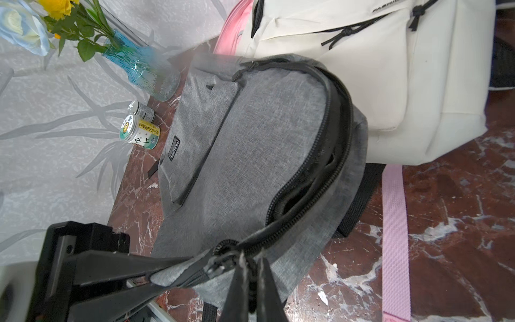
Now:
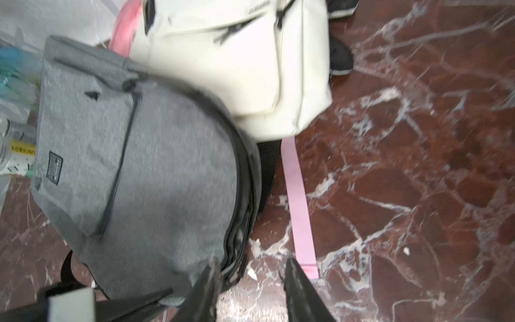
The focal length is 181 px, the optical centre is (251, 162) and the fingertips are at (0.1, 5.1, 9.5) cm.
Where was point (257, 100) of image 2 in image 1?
[372, 116]
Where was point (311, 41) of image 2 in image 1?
[463, 48]
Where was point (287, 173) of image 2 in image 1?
[386, 202]
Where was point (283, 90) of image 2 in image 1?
[411, 107]
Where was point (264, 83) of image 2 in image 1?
[385, 97]
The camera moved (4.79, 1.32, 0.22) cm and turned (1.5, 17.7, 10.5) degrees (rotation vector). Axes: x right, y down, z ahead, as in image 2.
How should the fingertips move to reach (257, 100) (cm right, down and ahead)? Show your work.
Match in image 1: (372, 116)
Lens distortion: small
Corrected for the turn = (372, 116) rotated by (-1.5, -17.7, -10.5) degrees = (295, 113)
Disparity in x = 295 - 257 = 38 px
Pixels from centre = 295 - 251 = 44 px
Depth = (focal length * move right - pixels from centre * move ahead) / disparity = (181 * 4.79 - 44 * 0.22) / 38 = (866.99 - 9.68) / 38 = 857.31 / 38 = 22.6 cm
Right of the camera ≈ 0.8 cm
Down from the camera ≈ -7.2 cm
Offset = (right, down, depth) - fingertips = (0.8, -7.2, 22.6) - (0.1, 5.1, 9.5) = (0.7, -12.3, 13.1) cm
Between the fingers? no
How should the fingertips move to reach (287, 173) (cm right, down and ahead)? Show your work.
Match in image 1: (386, 202)
Lens distortion: small
Corrected for the turn = (386, 202) rotated by (-1.5, -17.7, -10.5) degrees = (318, 183)
Disparity in x = 318 - 287 = 31 px
Pixels from centre = 318 - 251 = 67 px
Depth = (focal length * move right - pixels from centre * move ahead) / disparity = (181 * 4.79 - 67 * 0.22) / 31 = (866.99 - 14.74) / 31 = 852.25 / 31 = 27.5 cm
Right of the camera = (x - centre x) * depth / focal length = (287 - 251) * 27.5 / 181 = 5.5 cm
Down from the camera = (y - centre y) * depth / focal length = (173 - 162) * 27.5 / 181 = 1.7 cm
Offset = (right, down, depth) - fingertips = (5.5, 1.7, 27.5) - (0.1, 5.1, 9.5) = (5.4, -3.4, 18.0) cm
Between the fingers? no
